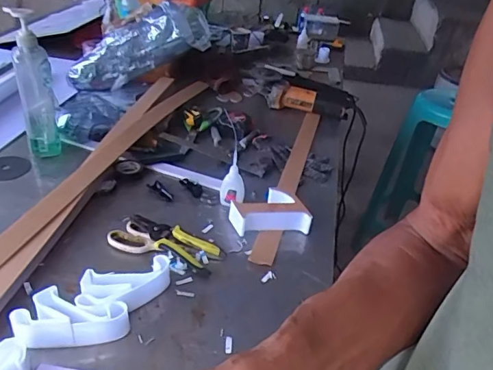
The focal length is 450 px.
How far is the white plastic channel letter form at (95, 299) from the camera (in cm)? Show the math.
Opposite edges: (9, 317), (169, 284)
Physical size ~ 21.9 cm
Size in pixels = sqrt((169 - 9)**2 + (317 - 284)**2) = 163 px
Depth = focal length * physical size / size in pixels = 450 * 21.9 / 163 = 60.5 cm
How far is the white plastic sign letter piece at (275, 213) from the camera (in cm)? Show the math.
Opposite edges: (228, 216), (311, 215)
Physical size ~ 15.0 cm
Size in pixels = sqrt((311 - 228)**2 + (216 - 215)**2) = 83 px
Depth = focal length * physical size / size in pixels = 450 * 15.0 / 83 = 81.3 cm
